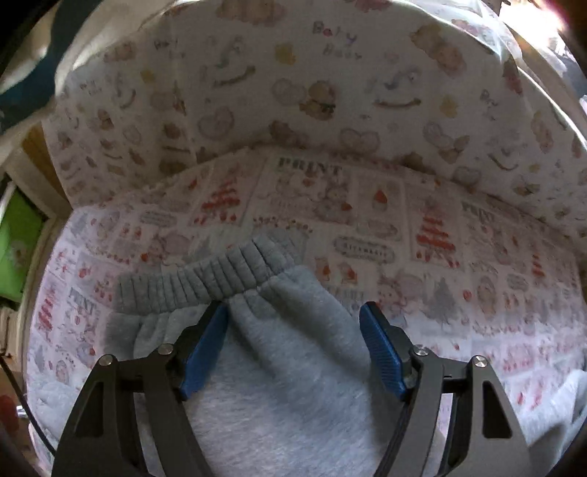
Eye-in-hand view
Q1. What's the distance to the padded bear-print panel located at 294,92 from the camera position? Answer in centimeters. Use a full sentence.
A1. Along the camera's viewing axis, the padded bear-print panel located at 294,92 is 14.0 centimeters out.

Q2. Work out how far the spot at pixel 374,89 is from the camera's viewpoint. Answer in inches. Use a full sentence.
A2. The z-distance from the camera to the spot at pixel 374,89 is 4.9 inches.

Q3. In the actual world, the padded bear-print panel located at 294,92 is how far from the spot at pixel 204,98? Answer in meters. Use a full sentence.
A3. Measured point to point, the padded bear-print panel located at 294,92 and the spot at pixel 204,98 are 0.075 meters apart.

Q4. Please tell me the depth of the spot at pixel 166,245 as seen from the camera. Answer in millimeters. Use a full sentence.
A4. The distance between the lens and the spot at pixel 166,245 is 151 millimeters.

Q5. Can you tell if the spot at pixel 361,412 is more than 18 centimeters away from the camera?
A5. No.

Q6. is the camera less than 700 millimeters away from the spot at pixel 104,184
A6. Yes.

